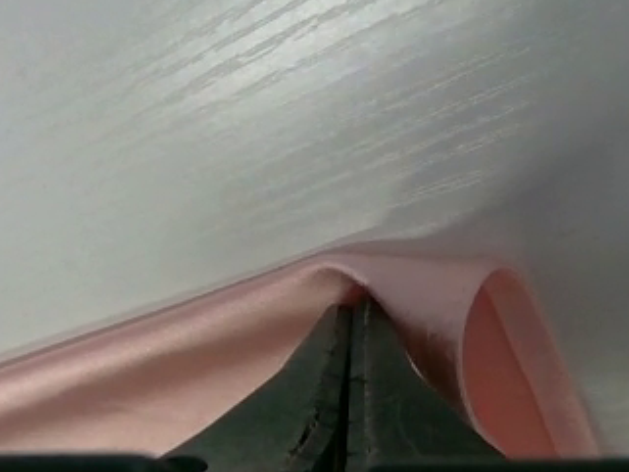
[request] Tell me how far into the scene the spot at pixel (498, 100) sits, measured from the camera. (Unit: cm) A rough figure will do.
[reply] 12 centimetres
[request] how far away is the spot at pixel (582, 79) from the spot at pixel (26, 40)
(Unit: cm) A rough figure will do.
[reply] 11 centimetres
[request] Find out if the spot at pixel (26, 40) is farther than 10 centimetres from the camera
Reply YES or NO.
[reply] YES
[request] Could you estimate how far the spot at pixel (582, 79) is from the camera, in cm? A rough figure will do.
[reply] 11 centimetres
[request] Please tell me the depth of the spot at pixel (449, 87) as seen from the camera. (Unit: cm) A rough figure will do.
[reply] 12 centimetres
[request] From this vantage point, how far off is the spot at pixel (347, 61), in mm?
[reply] 129 millimetres
